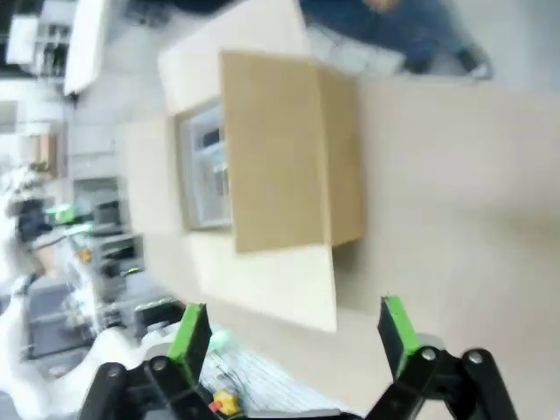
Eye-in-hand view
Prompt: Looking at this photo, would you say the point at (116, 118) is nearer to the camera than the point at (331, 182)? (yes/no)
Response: No

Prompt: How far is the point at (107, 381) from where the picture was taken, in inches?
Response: Roughly 3.2 inches

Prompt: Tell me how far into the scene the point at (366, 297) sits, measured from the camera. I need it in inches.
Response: Roughly 19.1 inches

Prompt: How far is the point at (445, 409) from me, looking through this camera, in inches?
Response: Roughly 15.7 inches

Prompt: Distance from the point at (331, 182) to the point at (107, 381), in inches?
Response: Roughly 14.2 inches

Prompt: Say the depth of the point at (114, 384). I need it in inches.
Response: Roughly 3.2 inches

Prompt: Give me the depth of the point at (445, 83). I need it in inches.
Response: Roughly 14.3 inches

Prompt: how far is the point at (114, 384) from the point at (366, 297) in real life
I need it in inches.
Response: Roughly 17.9 inches

